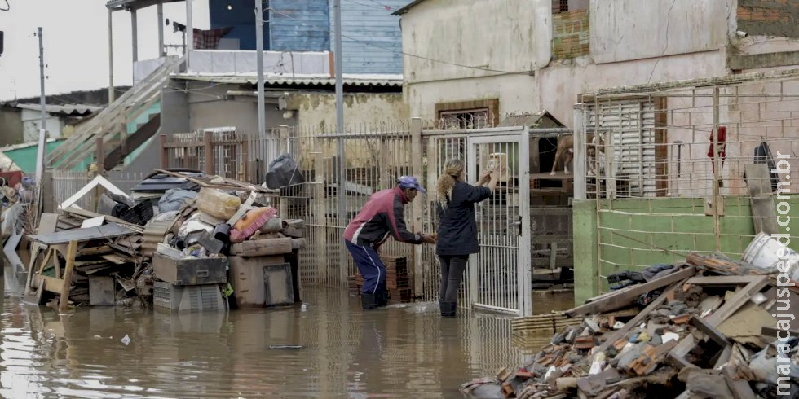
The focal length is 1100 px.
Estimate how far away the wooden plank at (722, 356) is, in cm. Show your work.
Edge pixels: (730, 343), (716, 369)
Physical span: about 20.4 cm
Span in the image = sqrt((730 - 716)^2 + (369 - 343)^2) = 30 px
Distance from the camera = focal length * physical span / span in the image = 1100 * 20.4 / 30 = 748.0 cm
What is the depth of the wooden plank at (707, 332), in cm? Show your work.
Edge pixels: (691, 317), (727, 345)
Physical span: about 32.6 cm
Span in the image = sqrt((727 - 691)^2 + (345 - 317)^2) = 46 px
Distance from the camera = focal length * physical span / span in the image = 1100 * 32.6 / 46 = 779.6 cm
